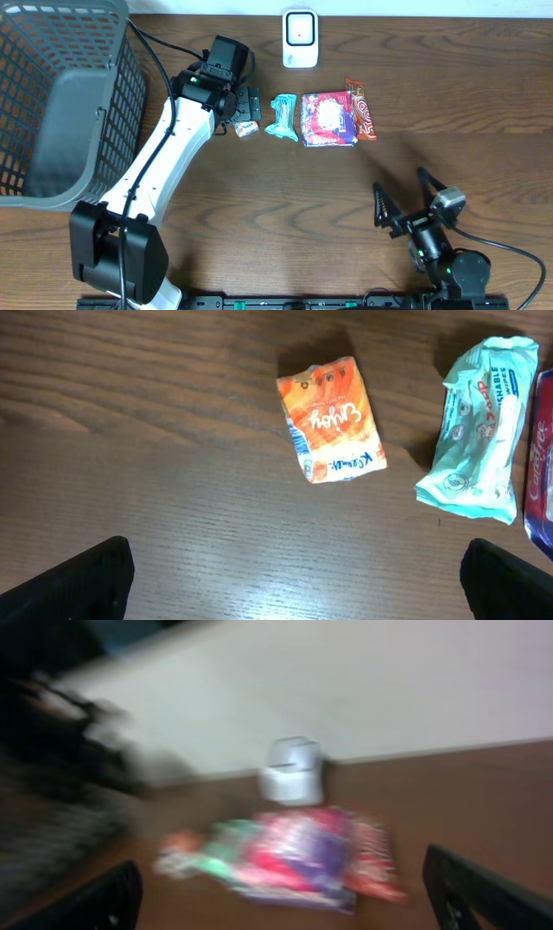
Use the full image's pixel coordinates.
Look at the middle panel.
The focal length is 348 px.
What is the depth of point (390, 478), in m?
0.244
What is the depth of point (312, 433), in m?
0.210
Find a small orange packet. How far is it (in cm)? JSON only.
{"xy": [331, 420], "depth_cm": 20.7}
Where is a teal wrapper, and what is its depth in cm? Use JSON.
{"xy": [480, 429], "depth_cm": 20.8}
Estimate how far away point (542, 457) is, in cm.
22.0
